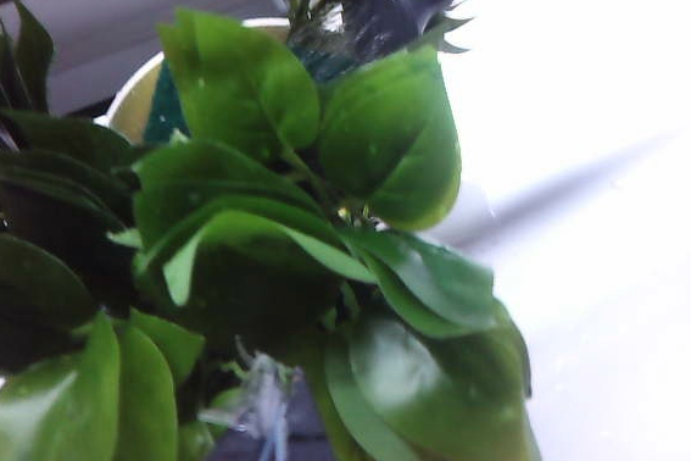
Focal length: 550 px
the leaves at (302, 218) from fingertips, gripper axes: 0mm to the right, then 0mm up, then 52mm forward
